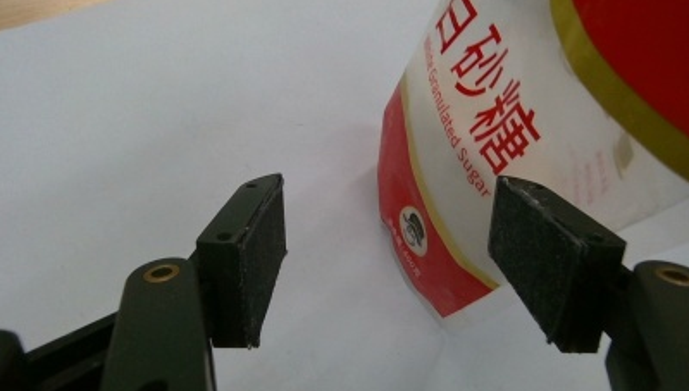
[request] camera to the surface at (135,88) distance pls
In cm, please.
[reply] 22.6 cm
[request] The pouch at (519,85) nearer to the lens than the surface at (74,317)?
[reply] Yes
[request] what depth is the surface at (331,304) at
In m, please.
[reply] 0.183 m
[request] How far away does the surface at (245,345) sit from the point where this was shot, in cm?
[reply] 7.8 cm
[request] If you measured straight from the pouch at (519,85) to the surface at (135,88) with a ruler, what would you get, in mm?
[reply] 215 mm
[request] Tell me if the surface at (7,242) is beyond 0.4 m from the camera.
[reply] No
